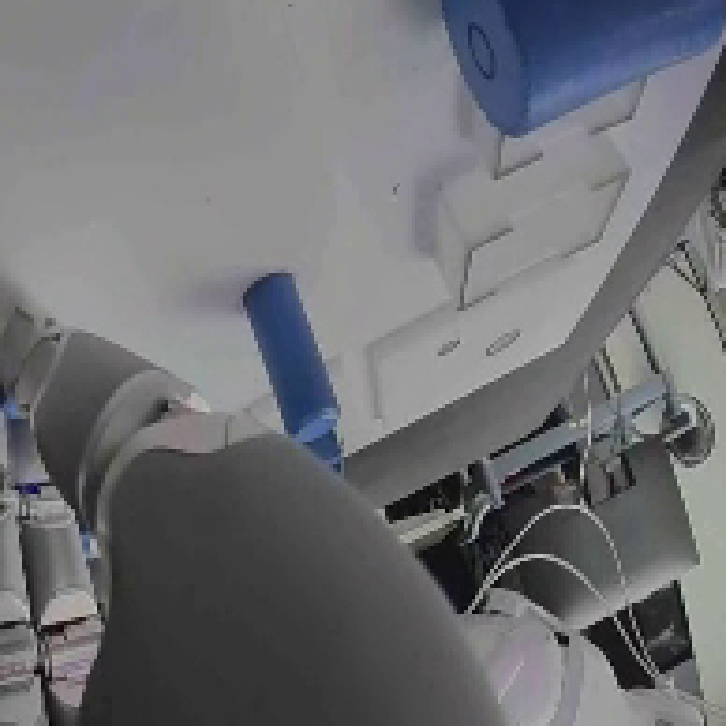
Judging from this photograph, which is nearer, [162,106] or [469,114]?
[162,106]

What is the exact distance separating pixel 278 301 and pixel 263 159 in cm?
3.2

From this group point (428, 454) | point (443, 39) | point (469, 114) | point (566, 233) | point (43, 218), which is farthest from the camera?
point (428, 454)

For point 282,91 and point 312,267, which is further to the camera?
point 312,267

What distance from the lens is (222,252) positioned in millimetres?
143

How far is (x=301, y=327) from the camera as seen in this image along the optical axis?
14.2cm

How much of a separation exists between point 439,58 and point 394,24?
1.9cm

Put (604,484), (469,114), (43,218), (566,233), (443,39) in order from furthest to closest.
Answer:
(604,484), (566,233), (469,114), (443,39), (43,218)

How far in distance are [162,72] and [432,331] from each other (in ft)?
0.585

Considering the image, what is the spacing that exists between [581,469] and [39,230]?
1713 mm

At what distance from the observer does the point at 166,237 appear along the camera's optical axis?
0.125 m

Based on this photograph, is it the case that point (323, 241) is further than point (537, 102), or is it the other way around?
point (323, 241)

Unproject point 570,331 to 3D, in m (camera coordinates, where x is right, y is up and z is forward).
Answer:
(0.163, 0.026, 0.405)

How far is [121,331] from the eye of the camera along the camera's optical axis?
0.143m

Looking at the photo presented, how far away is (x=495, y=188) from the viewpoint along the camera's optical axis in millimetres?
162

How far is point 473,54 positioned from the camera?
0.370 ft

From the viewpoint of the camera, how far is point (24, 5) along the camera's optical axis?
0.064 meters

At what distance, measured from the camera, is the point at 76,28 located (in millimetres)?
73

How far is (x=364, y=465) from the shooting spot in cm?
45.7

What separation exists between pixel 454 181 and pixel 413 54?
55 mm

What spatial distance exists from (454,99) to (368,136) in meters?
0.027

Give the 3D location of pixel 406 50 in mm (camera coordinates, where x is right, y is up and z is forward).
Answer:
(14, 60, 122)

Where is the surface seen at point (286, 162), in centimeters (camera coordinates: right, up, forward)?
(-1.7, 4.2, 13.1)
